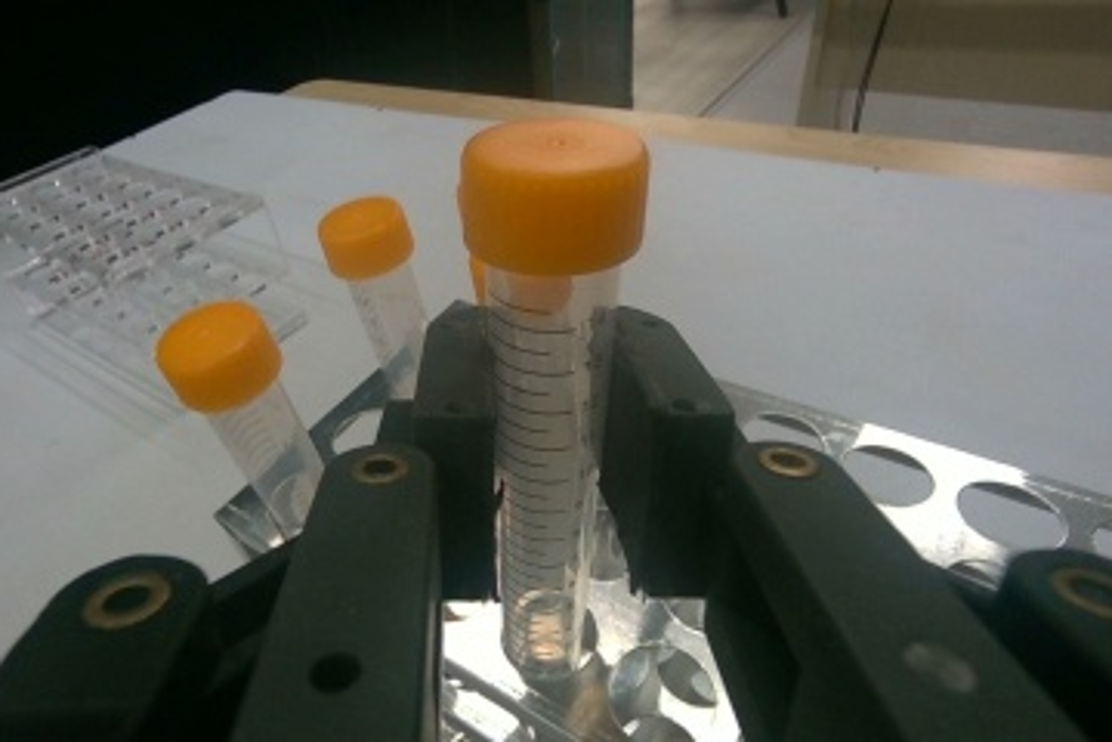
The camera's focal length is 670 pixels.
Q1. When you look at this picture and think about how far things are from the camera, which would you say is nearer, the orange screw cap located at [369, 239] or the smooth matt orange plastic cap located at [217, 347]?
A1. smooth matt orange plastic cap

